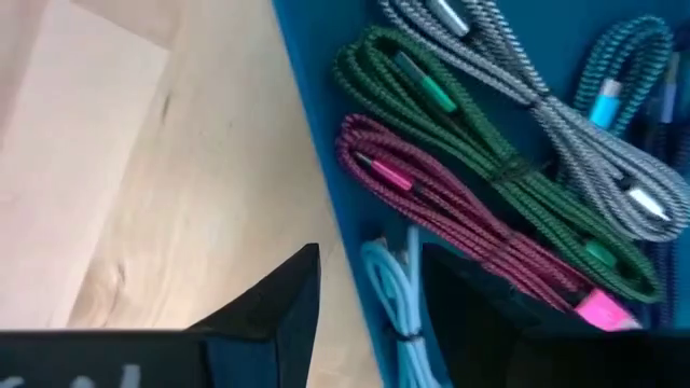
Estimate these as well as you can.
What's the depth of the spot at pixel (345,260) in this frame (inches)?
It's 6.5in away.
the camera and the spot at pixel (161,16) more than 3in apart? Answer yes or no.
Yes
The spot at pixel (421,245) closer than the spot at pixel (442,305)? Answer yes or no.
No
